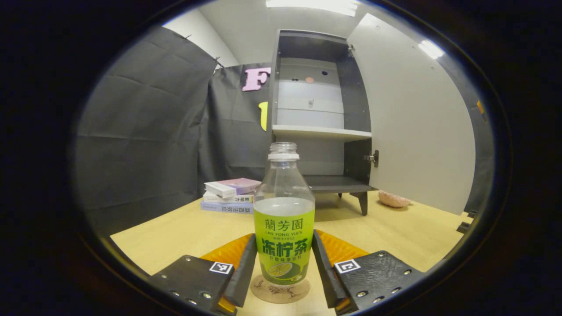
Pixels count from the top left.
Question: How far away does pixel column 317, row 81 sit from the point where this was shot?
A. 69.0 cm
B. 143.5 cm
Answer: A

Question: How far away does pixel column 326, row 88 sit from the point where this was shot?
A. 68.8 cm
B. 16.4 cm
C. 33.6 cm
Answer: A

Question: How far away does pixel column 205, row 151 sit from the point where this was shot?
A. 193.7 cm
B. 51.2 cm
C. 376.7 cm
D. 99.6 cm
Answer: D

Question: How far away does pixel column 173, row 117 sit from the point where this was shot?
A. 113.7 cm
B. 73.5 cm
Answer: B

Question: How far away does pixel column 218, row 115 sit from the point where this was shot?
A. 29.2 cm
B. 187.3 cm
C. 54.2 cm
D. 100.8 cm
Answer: D

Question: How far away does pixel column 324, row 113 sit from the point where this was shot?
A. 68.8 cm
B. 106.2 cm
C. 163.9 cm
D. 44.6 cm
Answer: A

